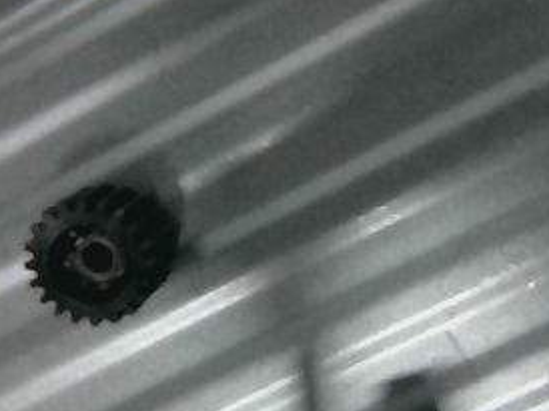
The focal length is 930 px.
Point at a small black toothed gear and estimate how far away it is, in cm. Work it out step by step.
Location: (103, 247)
Edges: (54, 301), (150, 195)
Span in the image = √((150 − 54)² + (301 − 195)²) = 143 px
True span ≈ 2.2 cm
Depth = focal length × true span ÷ span in the image = 930 × 2.2 ÷ 143 = 14.3 cm
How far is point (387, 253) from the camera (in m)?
0.156
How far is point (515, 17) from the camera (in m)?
0.147
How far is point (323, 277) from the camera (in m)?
0.158
